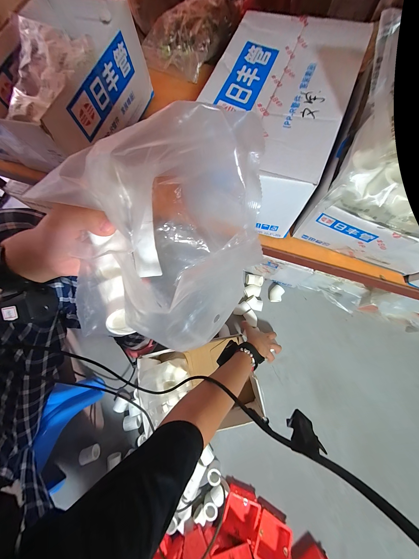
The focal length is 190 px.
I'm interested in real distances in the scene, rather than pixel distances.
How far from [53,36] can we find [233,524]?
115.1 cm

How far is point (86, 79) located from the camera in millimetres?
328

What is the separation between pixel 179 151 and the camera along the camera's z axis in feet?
0.444

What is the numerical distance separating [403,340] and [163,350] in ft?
2.326

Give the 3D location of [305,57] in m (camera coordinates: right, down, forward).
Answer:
(0.146, -0.338, 0.295)

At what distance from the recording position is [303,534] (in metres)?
0.495

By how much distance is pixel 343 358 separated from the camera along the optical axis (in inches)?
23.30

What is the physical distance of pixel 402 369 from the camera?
553 millimetres

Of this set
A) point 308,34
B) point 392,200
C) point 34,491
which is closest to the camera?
point 392,200

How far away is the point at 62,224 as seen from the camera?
16.5cm

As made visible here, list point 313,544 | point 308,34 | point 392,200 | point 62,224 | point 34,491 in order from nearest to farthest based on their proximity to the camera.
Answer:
point 62,224 < point 392,200 < point 308,34 < point 34,491 < point 313,544

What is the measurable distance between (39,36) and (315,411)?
1.049m

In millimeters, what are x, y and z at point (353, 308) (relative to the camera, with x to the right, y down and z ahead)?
(456, 90, 613)

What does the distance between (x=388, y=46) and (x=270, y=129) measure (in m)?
0.126

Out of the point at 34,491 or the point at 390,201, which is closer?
the point at 390,201

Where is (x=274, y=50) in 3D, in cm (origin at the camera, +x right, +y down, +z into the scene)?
(10.2, -35.9, 30.5)

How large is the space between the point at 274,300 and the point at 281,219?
36.3 cm

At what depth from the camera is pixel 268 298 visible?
650mm

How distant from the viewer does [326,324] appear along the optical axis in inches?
24.78

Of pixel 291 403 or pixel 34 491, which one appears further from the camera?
pixel 291 403

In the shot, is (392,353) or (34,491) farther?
(392,353)

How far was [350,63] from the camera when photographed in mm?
279

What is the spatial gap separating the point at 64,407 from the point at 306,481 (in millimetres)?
644
